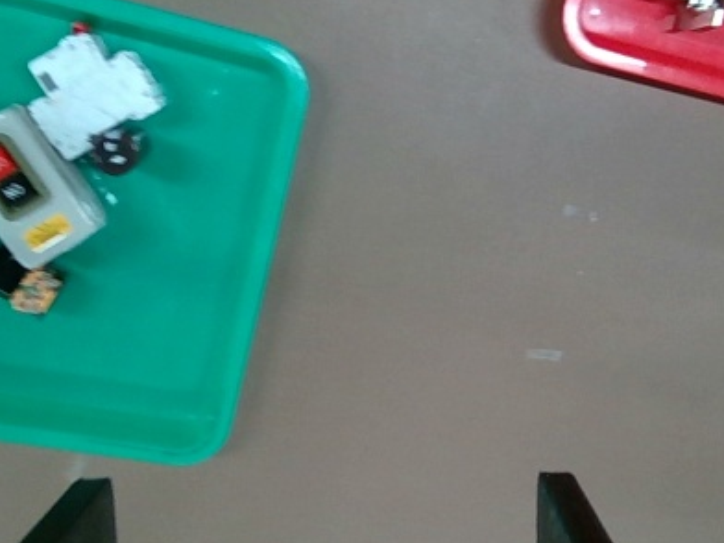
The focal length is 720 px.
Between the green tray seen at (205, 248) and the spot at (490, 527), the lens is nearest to the green tray seen at (205, 248).
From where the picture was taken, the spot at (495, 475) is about 65.3 centimetres away.
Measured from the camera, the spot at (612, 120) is 56.8 centimetres away.
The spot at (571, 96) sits 55.6 centimetres from the camera.
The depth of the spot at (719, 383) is 66.4 centimetres.
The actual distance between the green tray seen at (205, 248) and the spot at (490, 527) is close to 36.6 centimetres.
